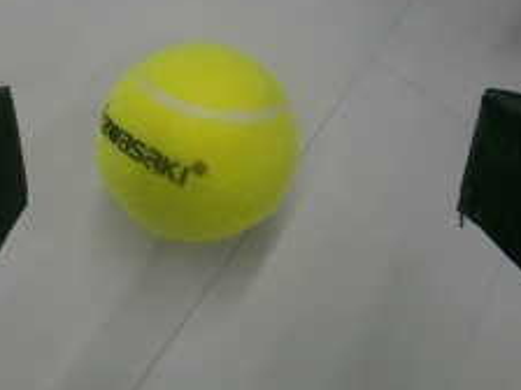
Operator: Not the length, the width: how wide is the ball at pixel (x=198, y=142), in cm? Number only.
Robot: 6.3
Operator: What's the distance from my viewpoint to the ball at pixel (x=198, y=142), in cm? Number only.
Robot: 14.2
